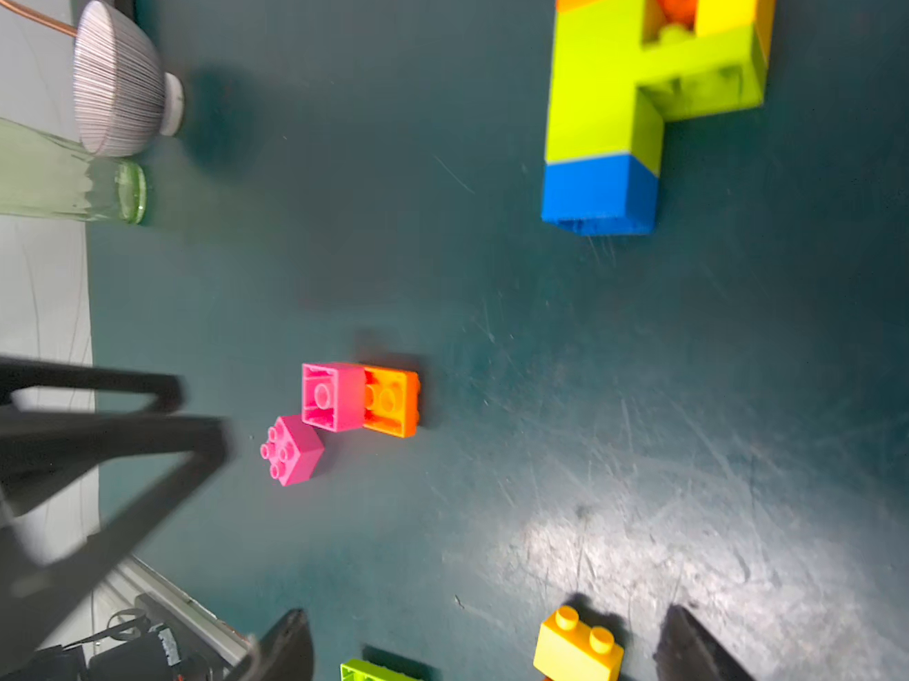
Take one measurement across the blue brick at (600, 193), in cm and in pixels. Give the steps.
Actual size ≈ 4.2 cm
Edges: (543, 195), (657, 193)
Apparent size = √((657 − 543)² + (195 − 193)²) = 114 px
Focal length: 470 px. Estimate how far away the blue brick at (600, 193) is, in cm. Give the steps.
Distance from the camera = focal length × actual size ÷ apparent size = 470 × 4.2 ÷ 114 = 17.3 cm
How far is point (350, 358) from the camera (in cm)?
29.5
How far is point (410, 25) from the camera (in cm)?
25.6
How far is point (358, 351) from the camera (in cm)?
29.1
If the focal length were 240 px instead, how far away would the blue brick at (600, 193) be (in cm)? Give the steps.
Distance from the camera = focal length × actual size ÷ apparent size = 240 × 4.2 ÷ 114 = 8.8 cm
